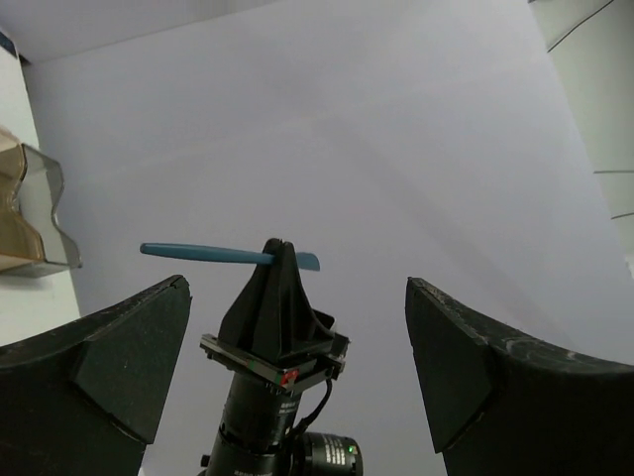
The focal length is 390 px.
(1) Give the depth of the blue utensil at (208, 255) relative to the camera.
Solution: The blue utensil at (208, 255) sits 21.3 centimeters from the camera.
(2) Give the depth of point (179, 197) relative to the camera.
Solution: Point (179, 197) sits 70.2 centimeters from the camera.
(3) Give the depth of point (132, 225) relative to the camera.
Solution: Point (132, 225) sits 69.3 centimeters from the camera.
